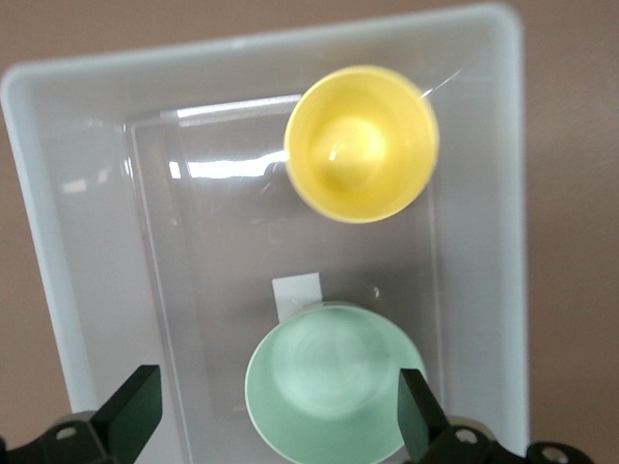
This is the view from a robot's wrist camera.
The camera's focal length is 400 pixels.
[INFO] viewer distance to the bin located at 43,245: 201 millimeters.
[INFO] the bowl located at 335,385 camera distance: 312 millimeters.
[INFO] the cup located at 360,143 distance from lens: 286 millimeters.
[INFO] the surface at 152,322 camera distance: 306 millimeters.
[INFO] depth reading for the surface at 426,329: 308 millimeters.
